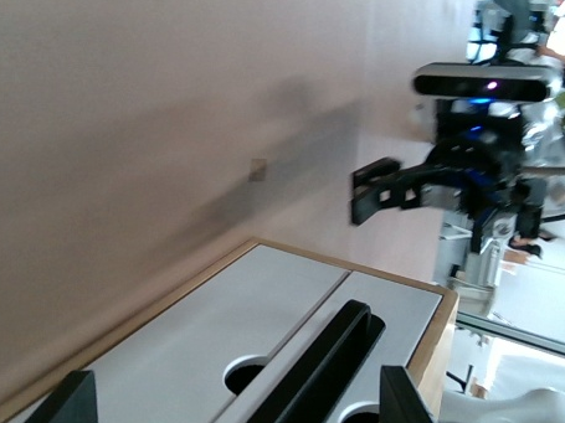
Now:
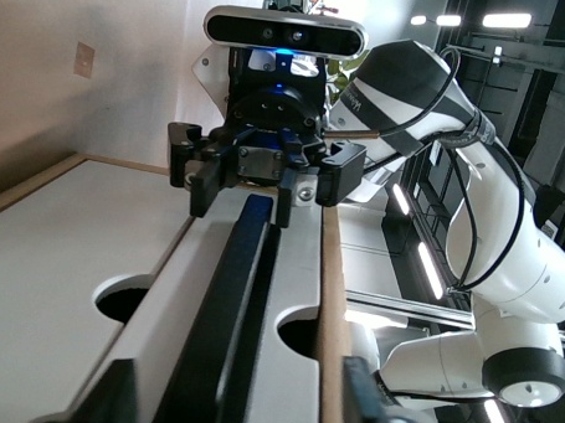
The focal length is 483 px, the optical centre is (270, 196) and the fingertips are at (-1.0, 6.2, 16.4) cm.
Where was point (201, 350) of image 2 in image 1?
out of view
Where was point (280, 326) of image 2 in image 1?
[346, 418]
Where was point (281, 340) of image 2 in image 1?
out of view
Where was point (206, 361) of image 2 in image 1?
out of view
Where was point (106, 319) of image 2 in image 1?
[227, 392]
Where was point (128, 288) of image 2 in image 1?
[253, 364]
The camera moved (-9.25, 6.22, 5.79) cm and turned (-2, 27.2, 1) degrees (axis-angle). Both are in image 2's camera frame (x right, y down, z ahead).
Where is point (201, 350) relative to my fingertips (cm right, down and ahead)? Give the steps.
Same point in image 1: out of view, so can't triangulate
Depth by eye ≈ 14.5 cm
Right of the camera = (x - centre x) * depth / focal length = (201 - 270) * 14.5 / 483 = -2.1 cm
Down from the camera = (y - centre y) * depth / focal length = (350 - 196) * 14.5 / 483 = 4.6 cm
Offset = (right, down, depth) - fingertips = (-2.1, 4.6, 14.5) - (-1.0, 6.2, 16.4) = (-1.1, -1.6, -1.9) cm
Is that point where the fingertips would close? maybe
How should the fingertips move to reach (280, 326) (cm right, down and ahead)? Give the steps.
Same point in image 1: (346, 418)
Lens distortion: small
Corrected for the turn = (346, 418) rotated by (2, -27.2, -1) degrees = (115, 406)
Shift in x = 115 - 280 = -165 px
Pixels from centre = 115 - 270 = -155 px
Depth = (focal length * move right - pixels from centre * move ahead) / shift = (483 * (-9.25) - (-155) * 5.79) / (-165) = (-4467.75 - (-897.45)) / (-165) = -3570.3 / (-165) = 21.6 cm
Right of the camera = (x - centre x) * depth / focal length = (280 - 270) * 21.6 / 483 = 0.4 cm
Down from the camera = (y - centre y) * depth / focal length = (326 - 196) * 21.6 / 483 = 5.8 cm
Offset = (right, down, depth) - fingertips = (0.4, 5.8, 21.6) - (-1.0, 6.2, 16.4) = (1.4, -0.4, 5.2) cm
Is that point where the fingertips would close? no
